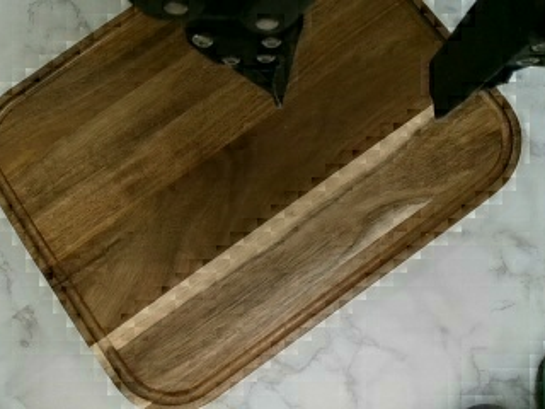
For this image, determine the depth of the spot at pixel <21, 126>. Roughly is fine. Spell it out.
Four hundred fifty-two millimetres
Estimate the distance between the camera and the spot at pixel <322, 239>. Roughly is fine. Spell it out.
Four hundred thirty-one millimetres
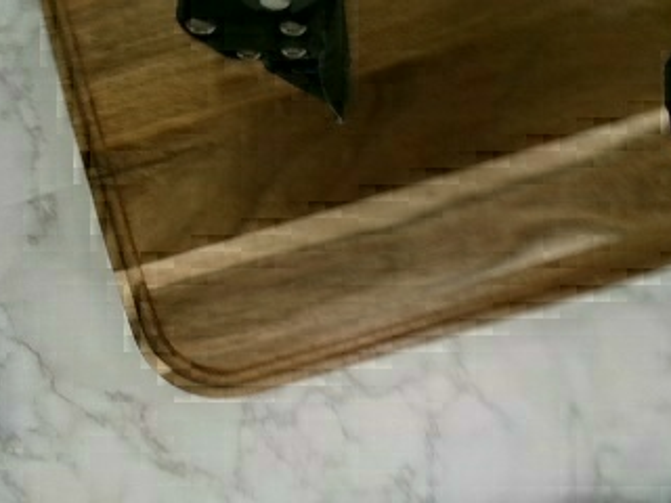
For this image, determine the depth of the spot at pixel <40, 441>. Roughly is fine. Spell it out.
Four hundred millimetres
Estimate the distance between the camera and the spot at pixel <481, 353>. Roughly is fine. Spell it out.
Three hundred eighty-eight millimetres
